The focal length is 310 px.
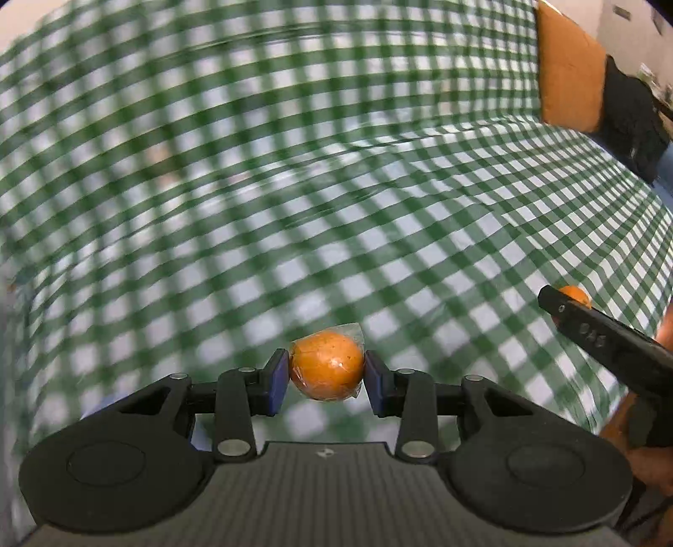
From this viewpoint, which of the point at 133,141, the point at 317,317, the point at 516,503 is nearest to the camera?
the point at 516,503

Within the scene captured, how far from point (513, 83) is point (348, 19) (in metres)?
0.520

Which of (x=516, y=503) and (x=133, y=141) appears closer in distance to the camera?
(x=516, y=503)

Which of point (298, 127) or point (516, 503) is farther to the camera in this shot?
point (298, 127)

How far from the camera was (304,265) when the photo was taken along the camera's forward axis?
0.393 m

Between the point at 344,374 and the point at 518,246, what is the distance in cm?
39.3

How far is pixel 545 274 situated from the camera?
364mm

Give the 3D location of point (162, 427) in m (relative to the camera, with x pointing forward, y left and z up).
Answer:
(0.062, 0.040, -0.035)

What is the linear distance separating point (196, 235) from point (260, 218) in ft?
0.324

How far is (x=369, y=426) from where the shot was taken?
0.275 metres

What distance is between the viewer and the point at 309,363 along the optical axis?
0.131 meters

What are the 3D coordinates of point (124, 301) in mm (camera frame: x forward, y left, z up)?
(360, 276, -28)

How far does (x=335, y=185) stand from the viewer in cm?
48.6

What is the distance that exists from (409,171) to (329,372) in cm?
45.8

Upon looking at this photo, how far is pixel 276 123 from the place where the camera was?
0.500 meters

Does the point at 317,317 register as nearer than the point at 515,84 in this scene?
Yes

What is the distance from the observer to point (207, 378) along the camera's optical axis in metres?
0.305

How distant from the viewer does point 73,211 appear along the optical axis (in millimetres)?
400

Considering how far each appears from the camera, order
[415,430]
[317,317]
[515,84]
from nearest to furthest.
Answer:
[415,430], [317,317], [515,84]

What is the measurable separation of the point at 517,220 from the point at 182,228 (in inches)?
21.07

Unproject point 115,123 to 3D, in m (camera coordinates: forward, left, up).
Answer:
(0.365, 0.336, 0.248)

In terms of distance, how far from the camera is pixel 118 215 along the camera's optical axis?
0.455 meters

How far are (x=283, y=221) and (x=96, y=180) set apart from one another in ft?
1.102
